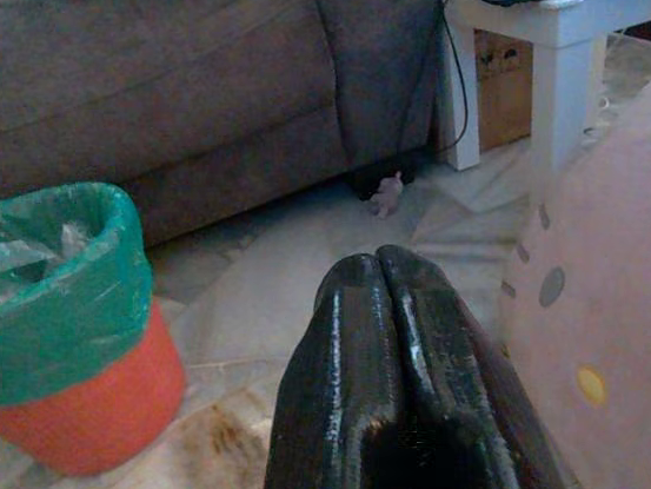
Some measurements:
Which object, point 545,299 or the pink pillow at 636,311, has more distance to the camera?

Looks like point 545,299.

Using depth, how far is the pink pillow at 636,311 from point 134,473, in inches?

My estimate is 23 inches.

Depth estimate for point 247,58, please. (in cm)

Maybe 72 centimetres.

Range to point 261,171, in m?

I'd say 0.85 metres.

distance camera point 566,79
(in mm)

About 590 millimetres.

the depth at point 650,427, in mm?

It's 348 millimetres away.

